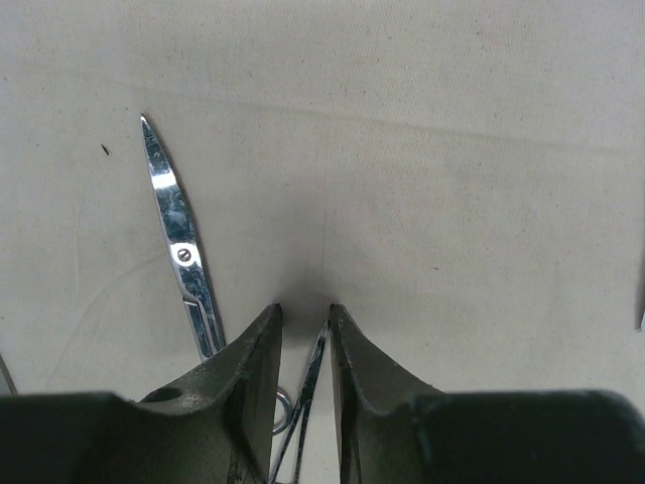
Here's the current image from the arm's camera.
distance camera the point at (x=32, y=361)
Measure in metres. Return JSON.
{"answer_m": 0.153}
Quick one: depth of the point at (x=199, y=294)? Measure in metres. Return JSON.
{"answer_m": 0.144}
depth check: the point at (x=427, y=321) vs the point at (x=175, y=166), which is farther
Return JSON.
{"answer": "point at (x=427, y=321)"}
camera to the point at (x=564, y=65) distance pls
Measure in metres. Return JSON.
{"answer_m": 0.117}
